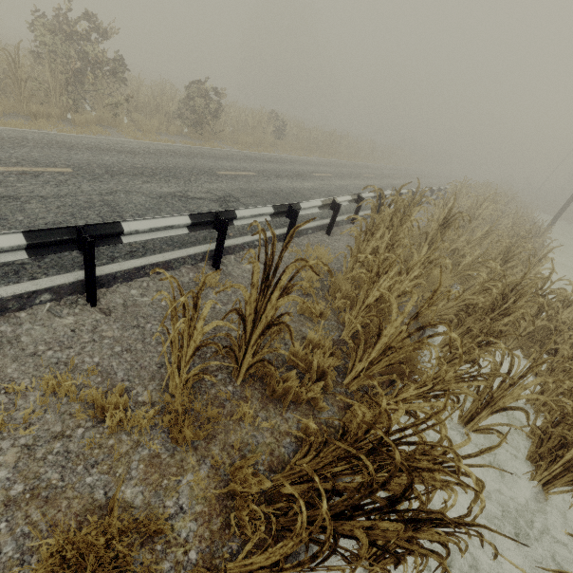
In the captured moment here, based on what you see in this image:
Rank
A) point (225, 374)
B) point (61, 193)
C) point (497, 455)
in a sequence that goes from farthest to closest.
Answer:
point (61, 193)
point (497, 455)
point (225, 374)

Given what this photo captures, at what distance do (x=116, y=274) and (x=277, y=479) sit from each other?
10.8ft

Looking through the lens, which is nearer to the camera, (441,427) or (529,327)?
(441,427)

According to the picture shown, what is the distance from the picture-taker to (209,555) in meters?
2.15

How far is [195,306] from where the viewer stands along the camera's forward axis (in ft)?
8.06

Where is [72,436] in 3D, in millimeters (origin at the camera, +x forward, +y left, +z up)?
(2472, 1756, -1232)

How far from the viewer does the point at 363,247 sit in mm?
5528

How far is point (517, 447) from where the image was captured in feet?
14.8

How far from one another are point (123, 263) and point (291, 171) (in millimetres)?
10309

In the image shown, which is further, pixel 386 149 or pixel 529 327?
pixel 386 149

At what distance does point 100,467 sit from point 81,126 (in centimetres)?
1216

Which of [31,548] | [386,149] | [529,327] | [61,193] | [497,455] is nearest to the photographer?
[31,548]

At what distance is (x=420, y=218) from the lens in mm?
6584

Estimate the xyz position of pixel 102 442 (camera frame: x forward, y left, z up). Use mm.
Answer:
(2503, 1524, -1293)

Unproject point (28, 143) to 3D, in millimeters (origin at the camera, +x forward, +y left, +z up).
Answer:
(7111, 6115, 3392)

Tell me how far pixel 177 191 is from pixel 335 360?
5.69 metres

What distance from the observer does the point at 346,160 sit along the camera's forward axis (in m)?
25.3

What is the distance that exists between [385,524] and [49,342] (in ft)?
11.2

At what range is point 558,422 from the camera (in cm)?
412

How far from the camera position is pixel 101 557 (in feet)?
5.81

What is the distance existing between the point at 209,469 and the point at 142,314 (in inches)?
83.0

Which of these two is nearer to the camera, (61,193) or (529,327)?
(61,193)
